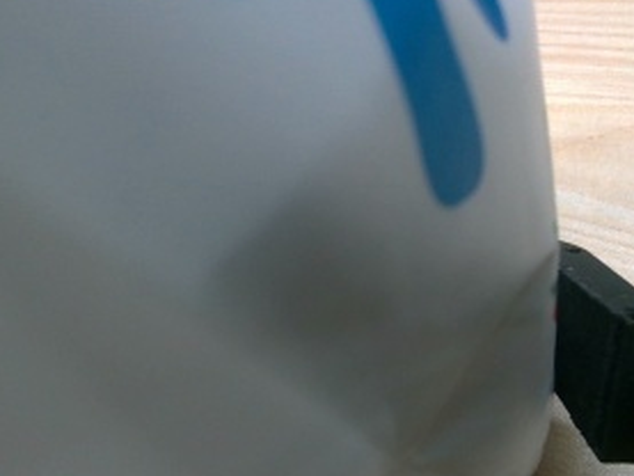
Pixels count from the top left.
<question>If you stretched a string from the point at (609, 19) straight to the point at (534, 358), how long would it be (millimetres)? A rough figure will do.</question>
<answer>153</answer>
<question>Estimate how far from the lens the point at (609, 19) is. (in millimetres) A rough figure will do.</question>
<answer>172</answer>
<question>When you look at this picture and think about how far things are from the camera, which would you say is nearer, the point at (584, 131) or the point at (534, 358)?</question>
<answer>point at (534, 358)</answer>
<question>Depth to the point at (548, 371), please. (in millimetres) A rough figure will do.</question>
<answer>82</answer>
<question>What is the distance between the camera and the point at (630, 108) (millimetres)? A rough figure will do.</question>
<answer>145</answer>
<question>Tell me the distance between the camera and the point at (593, 422). (in millimetres) A rough figure will do.</question>
<answer>72</answer>
<question>From where this photo was taken, how far away is the point at (589, 44) (millimetres)? A rough figure will do.</question>
<answer>167</answer>
